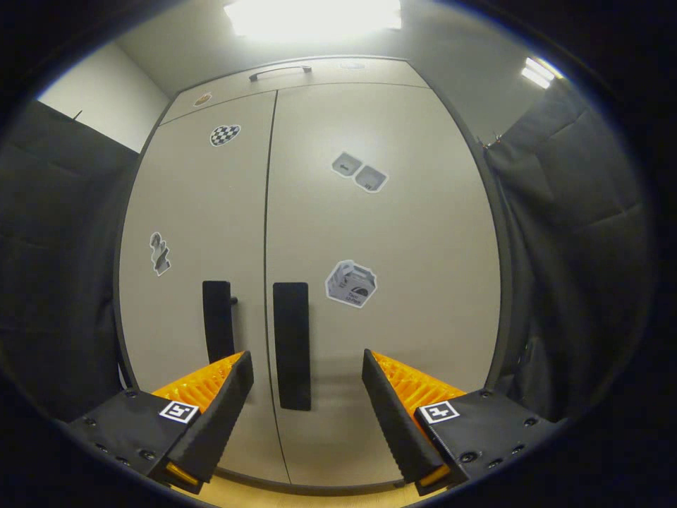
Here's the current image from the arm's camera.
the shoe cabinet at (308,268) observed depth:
0.213 metres
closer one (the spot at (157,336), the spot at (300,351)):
the spot at (300,351)
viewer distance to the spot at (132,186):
0.244 metres
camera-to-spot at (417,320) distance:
0.201 metres
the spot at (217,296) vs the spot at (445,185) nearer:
the spot at (217,296)
